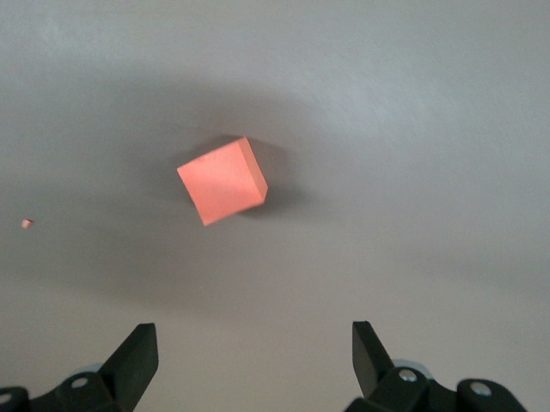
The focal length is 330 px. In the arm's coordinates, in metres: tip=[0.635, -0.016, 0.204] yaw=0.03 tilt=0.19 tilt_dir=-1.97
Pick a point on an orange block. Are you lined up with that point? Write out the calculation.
Orange block: at (224, 180)
Spot straight below the gripper: (280, 207)
Gap right in the picture: about -0.048 m
Gap up in the picture: about 0.041 m
Picture right, in the arm's axes = (cos(yaw), sin(yaw)) = (cos(0.03), sin(0.03)) = (1.000, 0.030)
Picture up, in the arm's axes = (-sin(yaw), cos(yaw)) = (-0.030, 1.000)
Move = gap right * picture right + gap up * picture up = -0.048 * (1.000, 0.030) + 0.041 * (-0.030, 1.000) = (-0.049, 0.040) m
Goal = tip + move = (0.635, -0.016) + (-0.049, 0.040) = (0.586, 0.024) m
Distance to move = sqrt((-0.049)^2 + 0.040^2) = 0.063 m
Lined up (within 0.02 m)? 0.063 >= 0.02, so no
